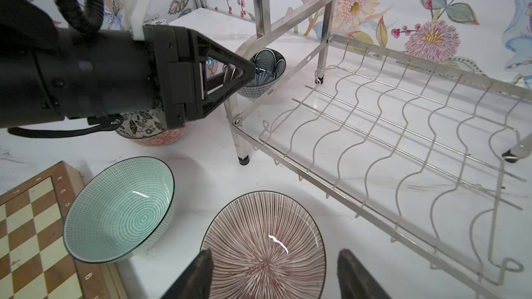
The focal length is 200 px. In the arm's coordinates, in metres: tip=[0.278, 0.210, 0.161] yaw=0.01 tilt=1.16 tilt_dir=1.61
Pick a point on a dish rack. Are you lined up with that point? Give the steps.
Dish rack: at (363, 137)
Where the gripper would land if lowered straight down: (278, 293)
Error right in the image ≈ 0.143 m
Error up in the image ≈ 0.197 m
Image right, in the arm's axes = (cos(yaw), sin(yaw)) = (cos(0.01), sin(0.01)) = (1.000, 0.010)
Image up, in the arm's axes = (-sin(yaw), cos(yaw)) = (-0.010, 1.000)
Move = error right * image right + error up * image up = 0.143 * (1.000, 0.010) + 0.197 * (-0.010, 1.000) = (0.141, 0.198) m
Goal = tip + move = (0.278, 0.210) + (0.141, 0.198) = (0.419, 0.408) m
Distance to move = sqrt(0.141^2 + 0.198^2) = 0.243 m
Lined up (within 0.02 m)? 0.243 >= 0.02, so no
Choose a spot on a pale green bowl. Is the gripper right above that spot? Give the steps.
Pale green bowl: at (121, 213)
Where the gripper would land if lowered straight down: (278, 293)
Error right in the image ≈ -0.198 m
Error up in the image ≈ 0.082 m
Image right, in the arm's axes = (cos(yaw), sin(yaw)) = (cos(0.01), sin(0.01)) = (1.000, 0.010)
Image up, in the arm's axes = (-sin(yaw), cos(yaw)) = (-0.010, 1.000)
Move = error right * image right + error up * image up = -0.198 * (1.000, 0.010) + 0.082 * (-0.010, 1.000) = (-0.199, 0.080) m
Goal = tip + move = (0.278, 0.210) + (-0.199, 0.080) = (0.079, 0.290) m
Distance to move = sqrt((-0.199)^2 + 0.080^2) = 0.214 m
Lined up (within 0.02 m)? 0.214 >= 0.02, so no
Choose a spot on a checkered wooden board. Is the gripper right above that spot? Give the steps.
Checkered wooden board: at (55, 296)
Where the gripper would land if lowered straight down: (278, 293)
Error right in the image ≈ -0.218 m
Error up in the image ≈ -0.001 m
Image right, in the arm's axes = (cos(yaw), sin(yaw)) = (cos(0.01), sin(0.01)) = (1.000, 0.010)
Image up, in the arm's axes = (-sin(yaw), cos(yaw)) = (-0.010, 1.000)
Move = error right * image right + error up * image up = -0.218 * (1.000, 0.010) + (-0.001) * (-0.010, 1.000) = (-0.218, -0.003) m
Goal = tip + move = (0.278, 0.210) + (-0.218, -0.003) = (0.060, 0.207) m
Distance to move = sqrt((-0.218)^2 + (-0.003)^2) = 0.218 m
Lined up (within 0.02 m)? 0.218 >= 0.02, so no
